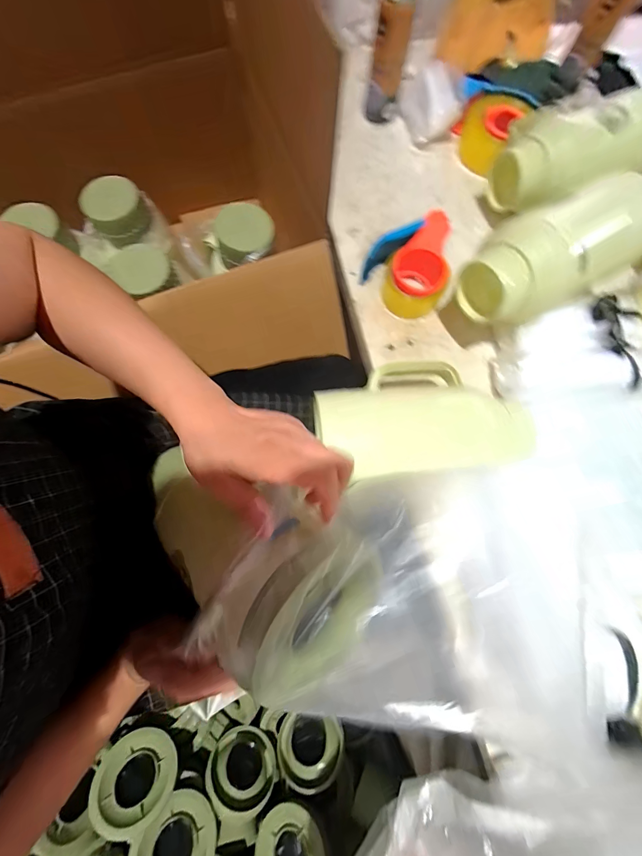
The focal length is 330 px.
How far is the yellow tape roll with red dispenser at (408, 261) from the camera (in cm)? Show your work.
Edge pixels: (412, 222), (412, 319)
True size ≈ 15.2 cm
Size in the image = 319 - 222 = 97 px
Depth = focal length × true size / size in the image = 330 × 15.2 / 97 = 51.7 cm
